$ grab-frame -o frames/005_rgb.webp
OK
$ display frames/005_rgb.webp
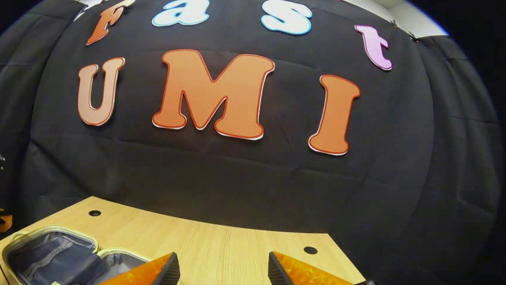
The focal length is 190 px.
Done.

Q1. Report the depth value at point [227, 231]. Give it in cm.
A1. 59.3 cm.

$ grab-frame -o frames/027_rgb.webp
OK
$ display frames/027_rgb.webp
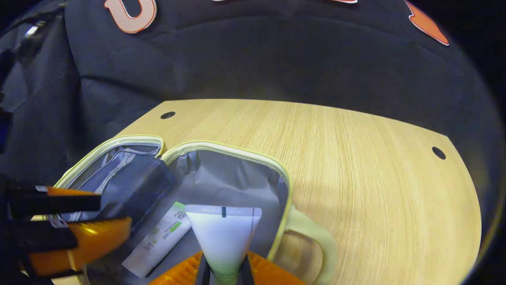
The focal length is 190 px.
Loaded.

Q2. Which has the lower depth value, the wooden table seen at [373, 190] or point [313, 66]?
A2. The wooden table seen at [373, 190].

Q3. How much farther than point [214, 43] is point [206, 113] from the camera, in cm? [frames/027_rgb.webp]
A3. 8.7 cm.

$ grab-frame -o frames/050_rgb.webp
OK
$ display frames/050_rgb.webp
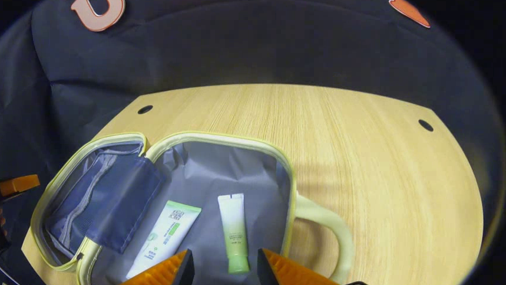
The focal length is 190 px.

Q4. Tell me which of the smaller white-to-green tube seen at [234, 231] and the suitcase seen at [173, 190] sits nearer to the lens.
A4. The smaller white-to-green tube.

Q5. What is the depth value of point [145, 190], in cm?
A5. 21.7 cm.

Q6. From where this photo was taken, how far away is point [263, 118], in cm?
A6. 40.5 cm.

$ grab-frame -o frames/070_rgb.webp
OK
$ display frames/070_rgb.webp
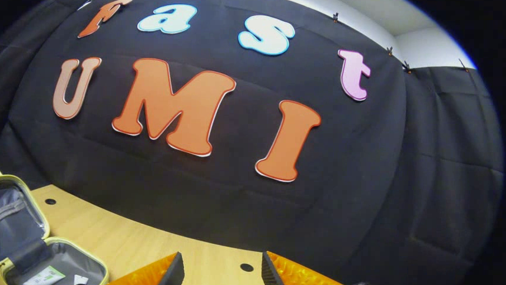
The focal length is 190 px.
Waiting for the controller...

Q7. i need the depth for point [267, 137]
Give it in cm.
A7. 60.9 cm.

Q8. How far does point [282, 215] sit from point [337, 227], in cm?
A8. 27.8 cm.

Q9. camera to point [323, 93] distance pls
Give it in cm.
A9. 64.1 cm.

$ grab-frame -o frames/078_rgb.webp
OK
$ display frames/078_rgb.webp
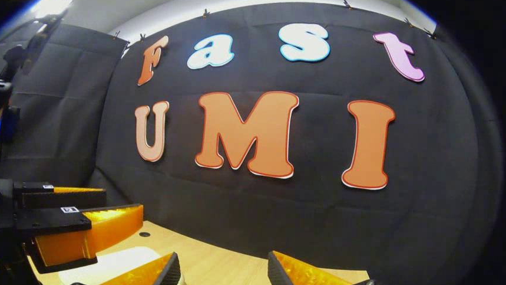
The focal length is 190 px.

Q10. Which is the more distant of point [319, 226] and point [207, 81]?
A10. Point [207, 81].

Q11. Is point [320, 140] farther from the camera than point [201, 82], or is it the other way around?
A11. Point [201, 82].

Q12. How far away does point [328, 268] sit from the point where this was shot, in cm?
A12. 49.2 cm.

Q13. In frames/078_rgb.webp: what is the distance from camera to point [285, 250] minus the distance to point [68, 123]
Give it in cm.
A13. -13.8 cm.

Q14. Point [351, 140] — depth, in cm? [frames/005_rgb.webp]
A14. 59.1 cm.

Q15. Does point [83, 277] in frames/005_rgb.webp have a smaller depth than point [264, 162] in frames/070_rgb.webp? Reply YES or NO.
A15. YES.

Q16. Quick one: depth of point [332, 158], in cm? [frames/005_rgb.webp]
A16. 59.5 cm.

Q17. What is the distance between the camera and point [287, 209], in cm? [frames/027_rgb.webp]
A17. 18.8 cm.

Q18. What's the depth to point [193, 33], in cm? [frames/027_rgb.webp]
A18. 44.4 cm.

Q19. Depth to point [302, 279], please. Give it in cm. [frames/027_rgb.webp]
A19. 16.7 cm.

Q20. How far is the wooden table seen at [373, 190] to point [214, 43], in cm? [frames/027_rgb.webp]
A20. 53.7 cm.

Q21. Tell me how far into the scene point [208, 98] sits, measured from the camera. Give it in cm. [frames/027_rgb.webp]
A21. 62.4 cm.

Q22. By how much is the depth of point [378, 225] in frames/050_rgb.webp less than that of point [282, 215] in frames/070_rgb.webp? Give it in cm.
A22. 42.9 cm.

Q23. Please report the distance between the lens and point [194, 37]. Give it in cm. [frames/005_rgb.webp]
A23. 54.7 cm.

